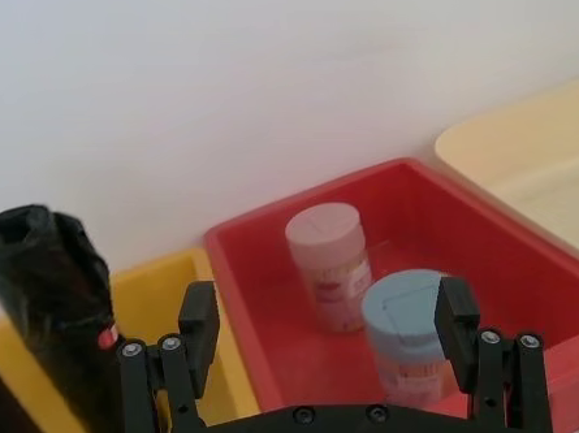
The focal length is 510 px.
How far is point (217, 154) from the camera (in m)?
0.38
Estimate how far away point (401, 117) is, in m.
0.44
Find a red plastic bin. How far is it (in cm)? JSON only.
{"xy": [424, 221], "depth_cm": 41.5}
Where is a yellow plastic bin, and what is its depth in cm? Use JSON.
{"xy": [150, 290], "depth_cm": 37.7}
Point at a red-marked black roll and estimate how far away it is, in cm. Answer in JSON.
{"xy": [37, 258], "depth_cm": 23.3}
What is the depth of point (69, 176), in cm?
34.0
